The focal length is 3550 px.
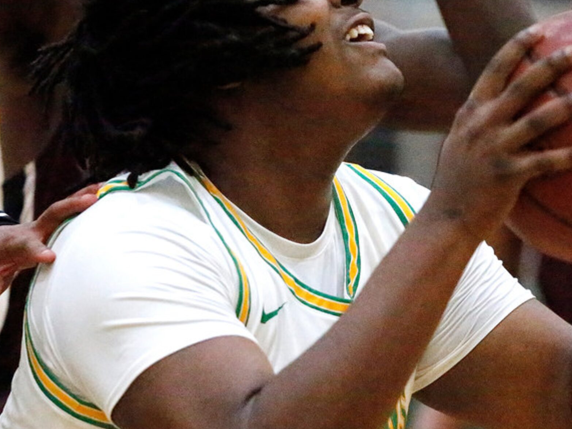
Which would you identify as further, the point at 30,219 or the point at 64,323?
the point at 30,219

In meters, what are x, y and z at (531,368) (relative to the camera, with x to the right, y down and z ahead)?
(0.40, 0.25, 5.75)

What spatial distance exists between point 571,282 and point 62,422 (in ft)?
12.2

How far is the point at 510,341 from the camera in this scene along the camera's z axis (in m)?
5.80

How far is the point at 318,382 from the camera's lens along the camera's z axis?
4.48 meters

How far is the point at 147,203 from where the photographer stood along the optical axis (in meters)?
5.12

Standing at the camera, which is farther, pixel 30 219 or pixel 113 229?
pixel 30 219

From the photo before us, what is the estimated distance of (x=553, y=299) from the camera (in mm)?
8768

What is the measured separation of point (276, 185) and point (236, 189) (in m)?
0.06

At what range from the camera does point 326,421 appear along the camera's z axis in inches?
176

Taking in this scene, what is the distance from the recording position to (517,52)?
4.55 meters

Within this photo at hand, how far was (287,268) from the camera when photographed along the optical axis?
538 centimetres

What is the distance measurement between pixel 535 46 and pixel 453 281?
34 cm

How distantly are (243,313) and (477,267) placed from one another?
895 mm

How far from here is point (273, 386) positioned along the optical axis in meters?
4.54

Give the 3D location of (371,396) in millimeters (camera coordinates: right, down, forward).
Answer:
(109, 230, 4493)

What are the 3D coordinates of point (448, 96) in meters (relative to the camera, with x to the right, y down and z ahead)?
(0.29, -0.21, 6.38)

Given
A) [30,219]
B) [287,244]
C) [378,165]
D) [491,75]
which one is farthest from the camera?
[378,165]

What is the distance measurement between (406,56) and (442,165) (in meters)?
1.83

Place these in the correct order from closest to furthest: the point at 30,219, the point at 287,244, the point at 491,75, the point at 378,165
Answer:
1. the point at 491,75
2. the point at 287,244
3. the point at 30,219
4. the point at 378,165

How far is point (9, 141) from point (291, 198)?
62.5 inches

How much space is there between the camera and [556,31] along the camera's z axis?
477 cm

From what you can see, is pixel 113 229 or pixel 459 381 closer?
pixel 113 229
